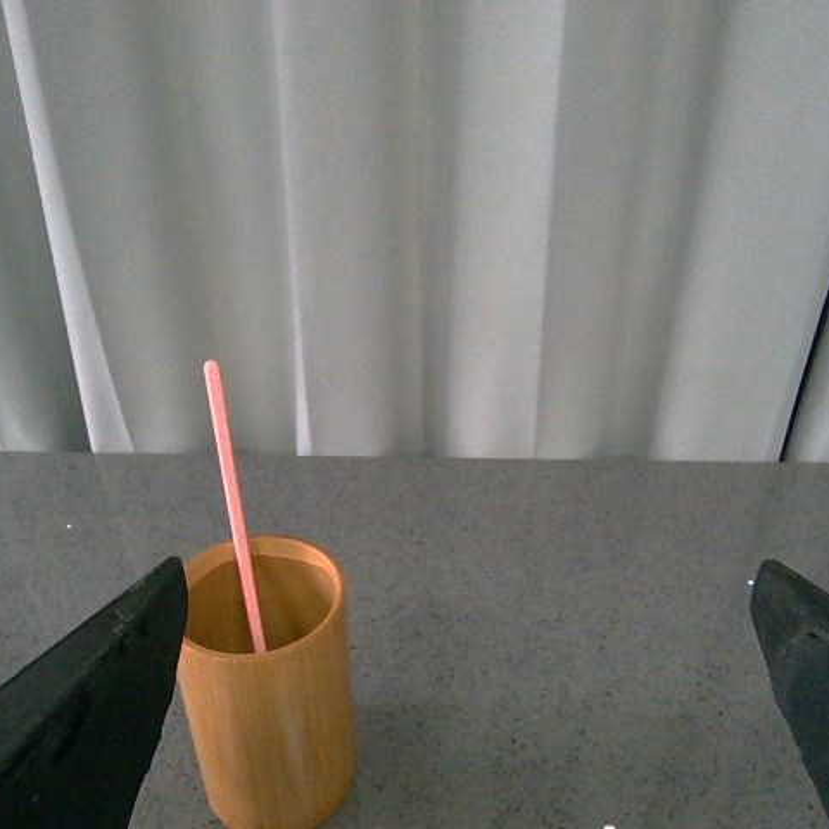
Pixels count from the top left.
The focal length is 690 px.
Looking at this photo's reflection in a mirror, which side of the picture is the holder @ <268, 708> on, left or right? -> right
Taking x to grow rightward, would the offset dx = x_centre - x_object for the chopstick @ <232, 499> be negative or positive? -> positive
